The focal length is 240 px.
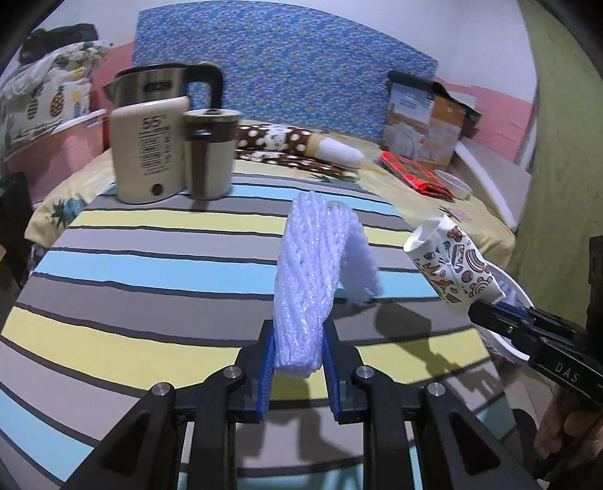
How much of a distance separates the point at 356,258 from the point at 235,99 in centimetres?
138.3

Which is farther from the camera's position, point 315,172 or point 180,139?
point 315,172

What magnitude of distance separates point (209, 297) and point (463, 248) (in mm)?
220

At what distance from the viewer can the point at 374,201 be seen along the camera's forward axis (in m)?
0.469

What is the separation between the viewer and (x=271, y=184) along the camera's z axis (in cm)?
43.2

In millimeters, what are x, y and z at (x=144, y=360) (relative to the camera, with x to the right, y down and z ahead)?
(-123, 87, 140)

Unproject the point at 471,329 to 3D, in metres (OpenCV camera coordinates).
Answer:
(0.220, 0.103, 0.234)

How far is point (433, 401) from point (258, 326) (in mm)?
162

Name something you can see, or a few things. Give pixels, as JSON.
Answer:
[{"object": "white foam net", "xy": [303, 283]}]

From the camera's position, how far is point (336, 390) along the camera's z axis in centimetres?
6.8

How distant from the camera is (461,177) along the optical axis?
3.872 feet

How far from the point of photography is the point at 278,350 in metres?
0.092

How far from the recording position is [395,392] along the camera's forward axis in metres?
0.061

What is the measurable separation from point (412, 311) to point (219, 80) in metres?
0.455

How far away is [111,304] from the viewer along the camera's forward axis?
0.168 meters

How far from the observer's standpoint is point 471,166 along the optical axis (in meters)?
1.076

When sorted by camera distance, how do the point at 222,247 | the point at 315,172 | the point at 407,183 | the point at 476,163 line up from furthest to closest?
the point at 476,163
the point at 407,183
the point at 315,172
the point at 222,247

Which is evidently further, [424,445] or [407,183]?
[407,183]
